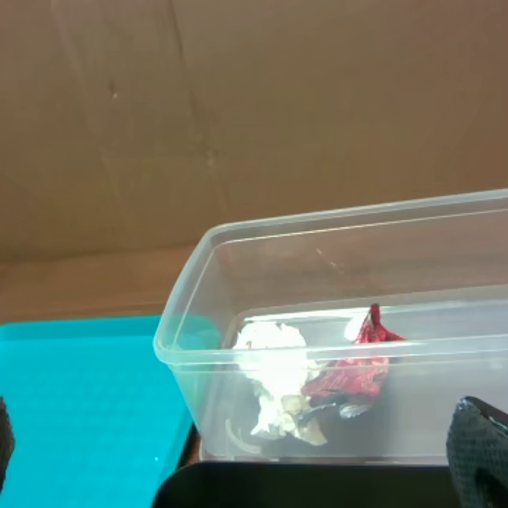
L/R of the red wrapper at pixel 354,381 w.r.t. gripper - Right
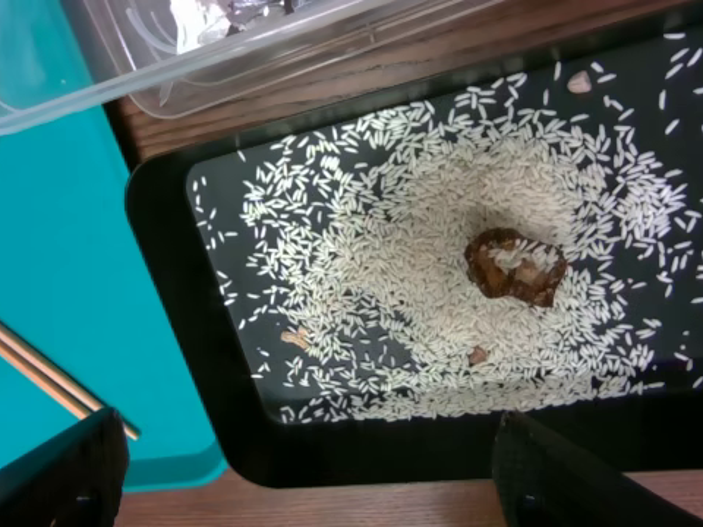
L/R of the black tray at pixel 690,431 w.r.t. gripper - Right
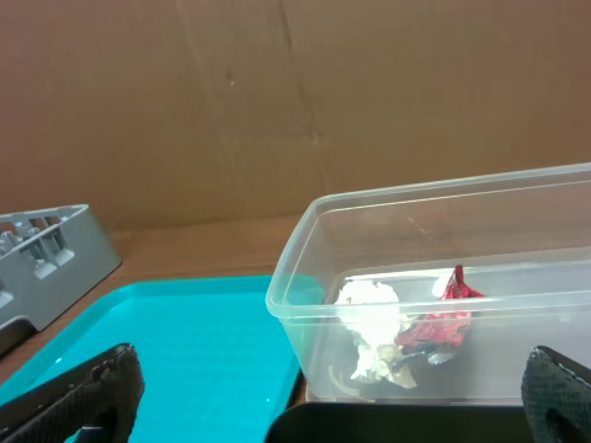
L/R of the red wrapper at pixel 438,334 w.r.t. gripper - Right
